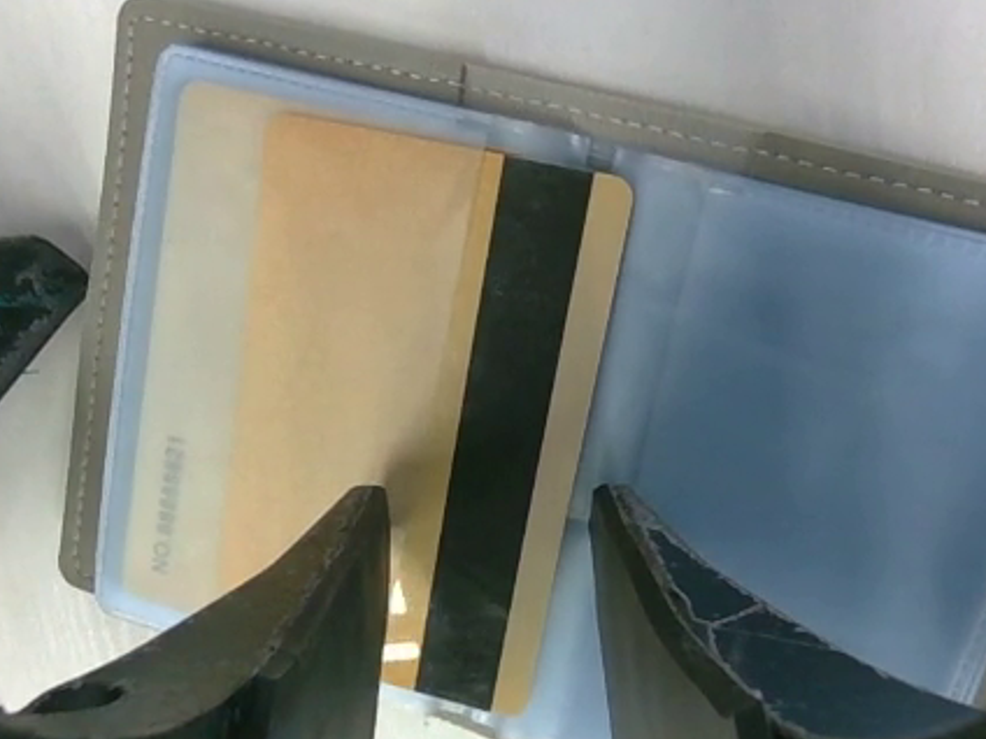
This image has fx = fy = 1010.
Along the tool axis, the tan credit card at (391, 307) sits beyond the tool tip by 2.4 cm.
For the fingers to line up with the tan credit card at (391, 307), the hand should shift 1.5 cm left.
